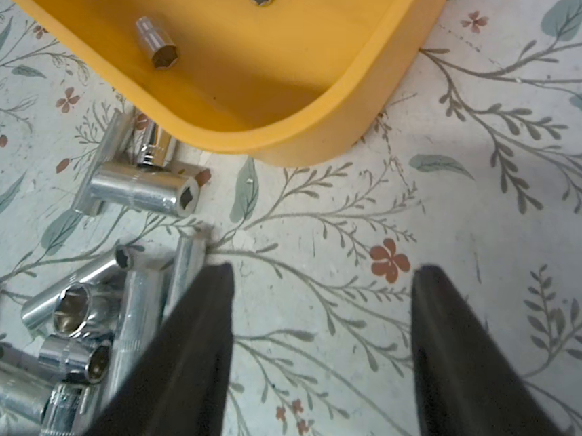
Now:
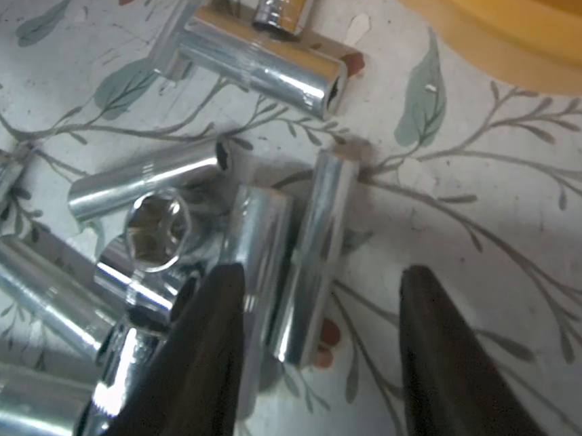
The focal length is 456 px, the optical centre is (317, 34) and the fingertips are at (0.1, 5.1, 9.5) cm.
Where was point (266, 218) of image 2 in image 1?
[147, 289]
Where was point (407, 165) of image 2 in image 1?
[237, 235]
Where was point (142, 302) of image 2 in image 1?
[70, 368]
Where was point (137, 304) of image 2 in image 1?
[66, 372]
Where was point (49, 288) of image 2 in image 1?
[10, 380]
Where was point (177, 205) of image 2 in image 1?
[87, 293]
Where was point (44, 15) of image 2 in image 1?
[5, 193]
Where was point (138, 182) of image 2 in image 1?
[67, 287]
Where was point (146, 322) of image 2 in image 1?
[72, 380]
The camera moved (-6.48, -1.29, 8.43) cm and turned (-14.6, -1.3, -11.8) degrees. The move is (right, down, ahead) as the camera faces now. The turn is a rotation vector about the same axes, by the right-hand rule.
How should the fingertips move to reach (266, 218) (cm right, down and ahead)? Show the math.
Match in image 1: (147, 289)
Lens distortion: small
With the camera's turn undone = (147, 289) rotated by (14.6, 1.3, 11.8) degrees = (141, 118)
Disparity in x = 141 - 266 = -125 px
Pixels from centre = 141 - 317 = -176 px
Depth = (focal length * move right - pixels from centre * move ahead) / disparity = (456 * (-6.48) - (-176) * 8.43) / (-125) = (-2954.88 - (-1483.68)) / (-125) = -1471.2 / (-125) = 11.8 cm
Right of the camera: about -1.3 cm
Down from the camera: about 4.4 cm
Offset = (right, down, depth) - fingertips = (-1.3, 4.4, 11.8) - (0.1, 5.1, 9.5) = (-1.4, -0.7, 2.3) cm
Between the fingers? no
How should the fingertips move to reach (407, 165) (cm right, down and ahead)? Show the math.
Match in image 1: (237, 235)
Lens distortion: small
With the camera's turn undone = (237, 235) rotated by (14.6, 1.3, 11.8) degrees = (228, 90)
Disparity in x = 228 - 407 = -179 px
Pixels from centre = 228 - 317 = -89 px
Depth = (focal length * move right - pixels from centre * move ahead) / disparity = (456 * (-6.48) - (-89) * 8.43) / (-179) = (-2954.88 - (-750.27)) / (-179) = -2204.61 / (-179) = 12.3 cm
Right of the camera: about 2.4 cm
Down from the camera: about 3.3 cm
Offset = (right, down, depth) - fingertips = (2.4, 3.3, 12.3) - (0.1, 5.1, 9.5) = (2.3, -1.8, 2.8) cm
Between the fingers? no
